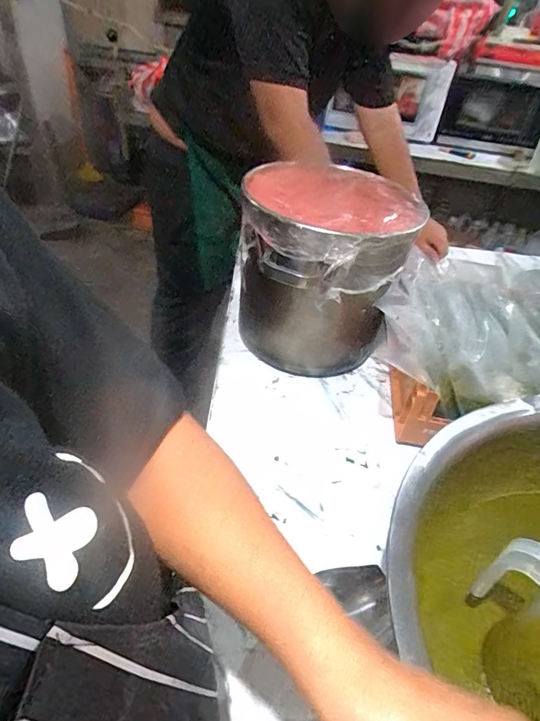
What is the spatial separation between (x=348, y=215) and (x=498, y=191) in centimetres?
198.9

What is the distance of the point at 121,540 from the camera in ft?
0.564

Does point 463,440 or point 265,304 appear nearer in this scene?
point 463,440

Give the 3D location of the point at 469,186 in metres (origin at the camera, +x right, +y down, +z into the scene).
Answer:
(1.010, -0.881, 2.192)

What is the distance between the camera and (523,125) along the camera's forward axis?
2.161 meters

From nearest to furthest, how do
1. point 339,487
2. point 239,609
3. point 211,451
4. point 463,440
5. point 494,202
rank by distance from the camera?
point 239,609
point 211,451
point 463,440
point 339,487
point 494,202

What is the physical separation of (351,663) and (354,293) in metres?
0.526

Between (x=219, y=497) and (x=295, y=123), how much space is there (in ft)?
2.645

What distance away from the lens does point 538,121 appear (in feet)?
6.853

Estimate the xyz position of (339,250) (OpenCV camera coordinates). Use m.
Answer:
(0.097, -0.154, 0.604)

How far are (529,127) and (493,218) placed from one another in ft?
1.451

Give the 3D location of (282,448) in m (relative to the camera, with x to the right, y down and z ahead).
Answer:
(0.021, 0.144, 0.710)

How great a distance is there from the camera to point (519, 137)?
2.209m

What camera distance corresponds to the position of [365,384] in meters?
0.763

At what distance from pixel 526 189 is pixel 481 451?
2.058 m

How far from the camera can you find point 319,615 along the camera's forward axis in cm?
21.6

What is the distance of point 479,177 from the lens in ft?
7.043

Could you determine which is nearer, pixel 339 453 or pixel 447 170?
pixel 339 453

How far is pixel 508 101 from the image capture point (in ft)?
6.990

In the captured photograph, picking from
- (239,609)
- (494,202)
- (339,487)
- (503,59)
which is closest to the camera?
(239,609)

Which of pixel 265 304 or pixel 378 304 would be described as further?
pixel 265 304

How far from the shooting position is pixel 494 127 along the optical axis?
2.175 metres

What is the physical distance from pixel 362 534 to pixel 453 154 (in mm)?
2182
